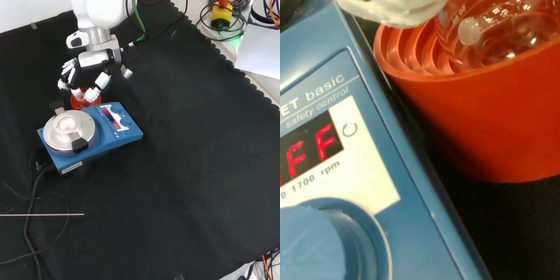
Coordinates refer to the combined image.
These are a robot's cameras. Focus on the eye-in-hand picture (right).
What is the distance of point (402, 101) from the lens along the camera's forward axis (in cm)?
13.9

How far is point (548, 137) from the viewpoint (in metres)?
0.12

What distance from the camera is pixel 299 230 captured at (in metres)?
0.09

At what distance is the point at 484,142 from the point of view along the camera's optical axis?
12.5 centimetres

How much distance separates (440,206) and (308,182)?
0.129 feet

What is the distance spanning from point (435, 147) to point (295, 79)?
0.184ft

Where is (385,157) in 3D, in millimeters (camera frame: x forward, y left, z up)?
(106, 9, -5)

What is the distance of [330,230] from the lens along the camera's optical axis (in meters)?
0.09

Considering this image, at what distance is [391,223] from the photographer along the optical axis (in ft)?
0.32

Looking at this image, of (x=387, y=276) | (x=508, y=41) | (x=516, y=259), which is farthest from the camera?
(x=508, y=41)

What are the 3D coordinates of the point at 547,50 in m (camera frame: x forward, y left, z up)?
(0.100, -0.033, 0.023)

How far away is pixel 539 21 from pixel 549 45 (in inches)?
1.76

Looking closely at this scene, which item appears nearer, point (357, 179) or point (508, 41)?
point (357, 179)

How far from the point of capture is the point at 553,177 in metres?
0.13

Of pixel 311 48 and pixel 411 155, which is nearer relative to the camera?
pixel 411 155

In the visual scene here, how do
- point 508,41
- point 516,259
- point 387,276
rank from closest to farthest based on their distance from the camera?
1. point 387,276
2. point 516,259
3. point 508,41

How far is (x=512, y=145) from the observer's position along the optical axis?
0.12 meters

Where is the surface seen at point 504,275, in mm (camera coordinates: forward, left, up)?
(116, -25, -40)

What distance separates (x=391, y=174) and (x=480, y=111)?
0.03 meters

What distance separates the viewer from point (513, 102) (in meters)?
0.11

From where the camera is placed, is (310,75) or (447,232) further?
(310,75)

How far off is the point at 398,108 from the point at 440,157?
0.04 meters
